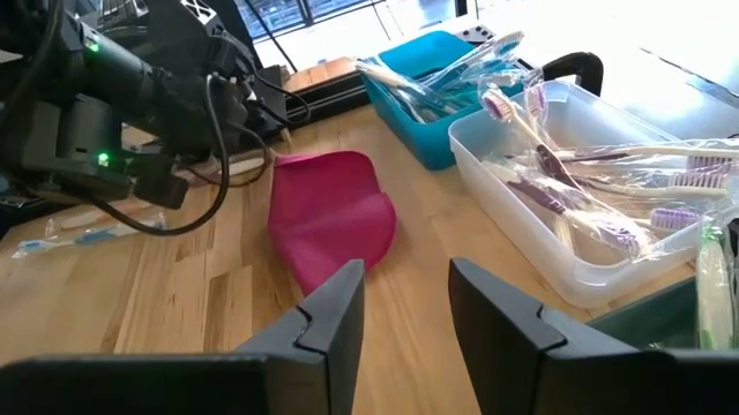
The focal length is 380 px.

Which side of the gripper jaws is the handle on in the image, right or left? Right.
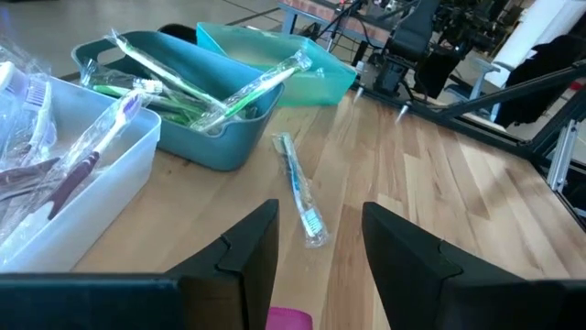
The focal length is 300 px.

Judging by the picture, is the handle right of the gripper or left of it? Left.
